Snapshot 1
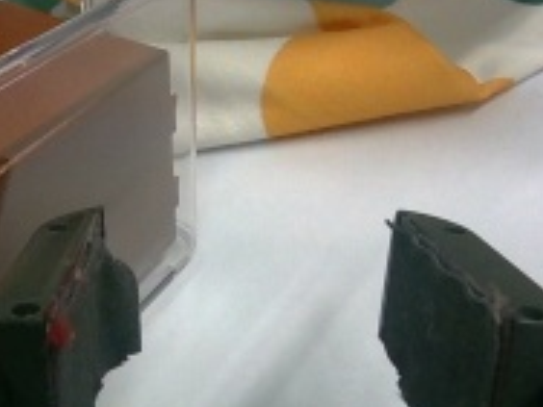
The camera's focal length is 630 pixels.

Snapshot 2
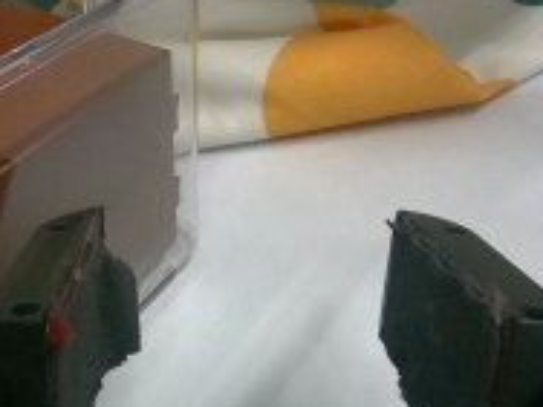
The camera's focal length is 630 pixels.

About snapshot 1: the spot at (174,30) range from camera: 0.118 metres.
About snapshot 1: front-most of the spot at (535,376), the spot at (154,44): The spot at (535,376).
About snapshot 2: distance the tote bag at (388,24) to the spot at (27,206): 0.140 metres.
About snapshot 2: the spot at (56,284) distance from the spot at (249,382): 0.083 metres.
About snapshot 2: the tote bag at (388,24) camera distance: 0.205 metres.
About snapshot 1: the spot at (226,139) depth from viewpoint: 0.198 metres.
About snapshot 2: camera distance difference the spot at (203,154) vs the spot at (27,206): 0.098 metres.
